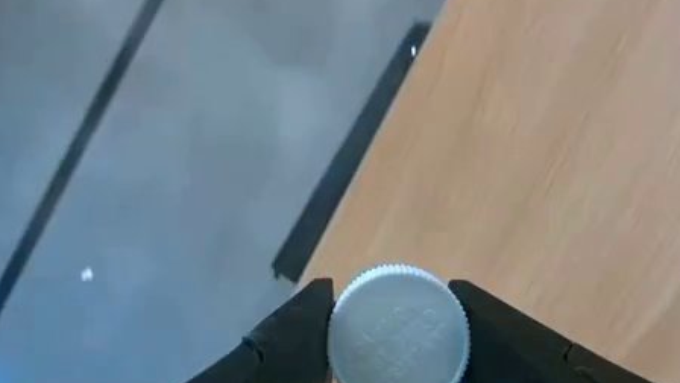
Compared with the spot at column 342, row 256, is the bottle seen at column 398, row 339 closer to the camera? (yes/no) Yes.
What distance is the spot at column 184, row 321 from the camera at in centimetres? Reply in plain English. I'd say 134.9 cm.
Compared with the spot at column 387, row 301, is the spot at column 440, row 271 closer to the camera? (yes/no) No.
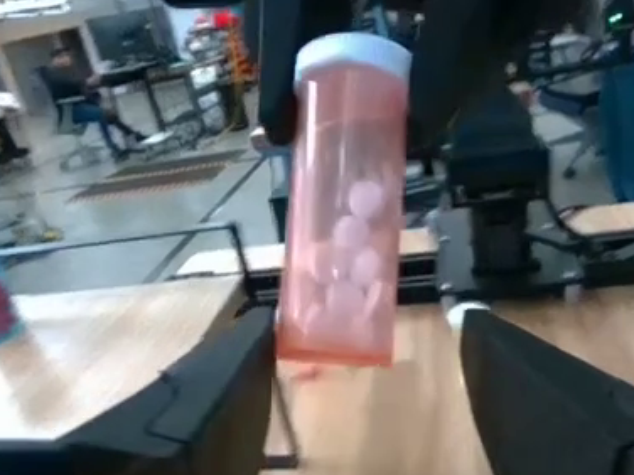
Compared with the pink medicine bottle seen at column 334, row 253, is the spot at column 4, row 83 closer to the camera? (yes/no) No.
What distance is the spot at column 44, row 384 from the camera at in centimetres? Reply in plain English. I'd say 25.2 cm.
Compared with the spot at column 311, row 155, is the spot at column 134, row 32 closer to the camera? (yes/no) No.
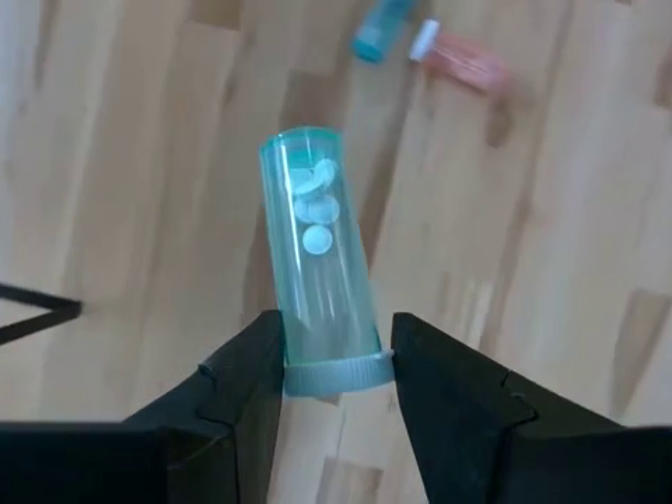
Compared with the spot at column 340, row 277, is the spot at column 389, row 447 closer to the camera? (yes/no) No.
What distance is the teal bottle seen at column 315, row 252 from the camera at in centimetres? Reply in plain English. I'd say 11.1 cm.
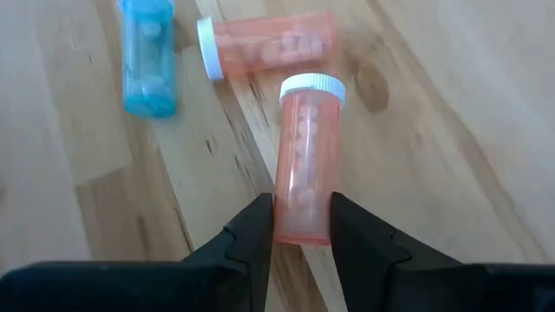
Compared with the pink-red bottle seen at column 303, row 169, is the blue bottle seen at column 148, row 54 closer to the camera? (yes/no) No.
What distance is the spot at column 279, row 201 from the camera at in centimetres? Reply in plain English. I'd say 10.3 cm.
